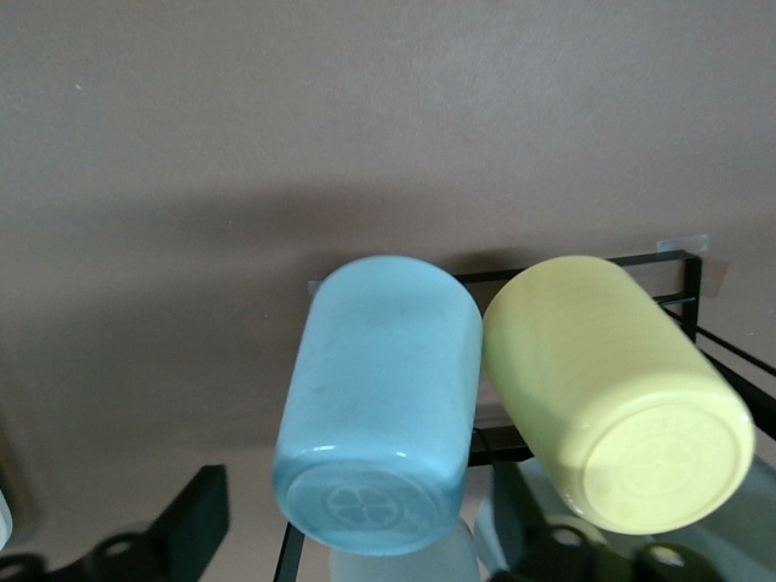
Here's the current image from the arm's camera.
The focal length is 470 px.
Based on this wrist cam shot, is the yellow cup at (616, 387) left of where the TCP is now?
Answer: No.
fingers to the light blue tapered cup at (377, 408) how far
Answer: 4.2 cm.
